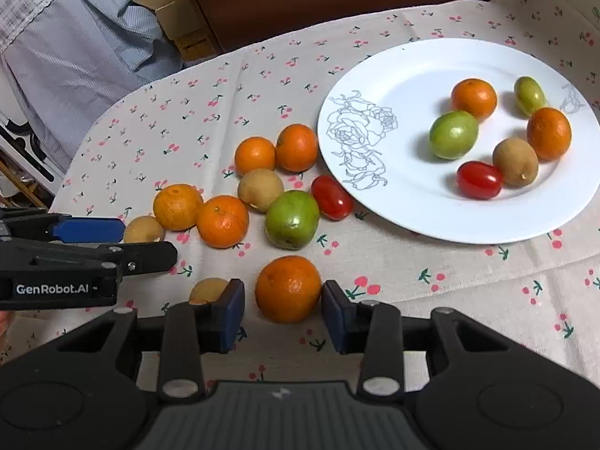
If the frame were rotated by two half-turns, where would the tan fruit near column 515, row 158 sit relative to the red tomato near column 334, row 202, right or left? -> Right.
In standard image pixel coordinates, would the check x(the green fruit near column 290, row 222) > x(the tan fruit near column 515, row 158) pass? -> No.
